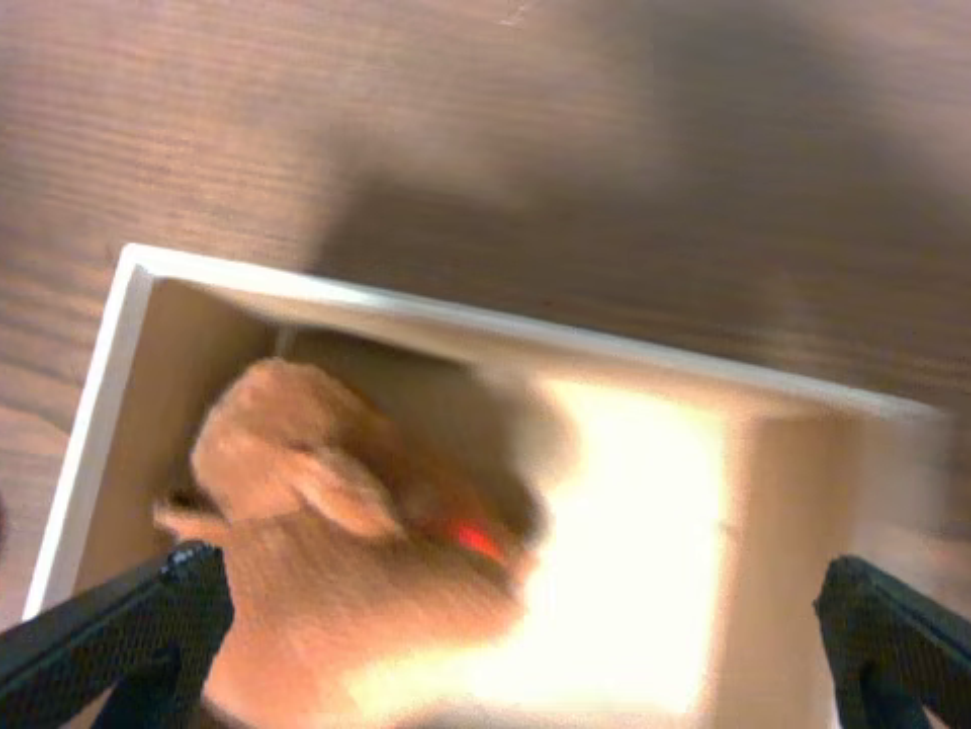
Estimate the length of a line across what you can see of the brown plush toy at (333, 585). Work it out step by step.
True span ≈ 8.3 cm
Edges: (201, 489), (453, 673)
Apparent span = √((453 - 201)² + (673 - 489)²) = 312 px
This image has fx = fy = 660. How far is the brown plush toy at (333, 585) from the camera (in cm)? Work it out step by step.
Depth = focal length · true span / apparent span = 660 · 8.3 / 312 = 17.6 cm
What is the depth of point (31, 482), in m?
0.241
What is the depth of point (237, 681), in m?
0.161
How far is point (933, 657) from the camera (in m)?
0.071
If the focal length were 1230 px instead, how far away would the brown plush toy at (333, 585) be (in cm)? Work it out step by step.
Depth = focal length · true span / apparent span = 1230 · 8.3 / 312 = 32.7 cm
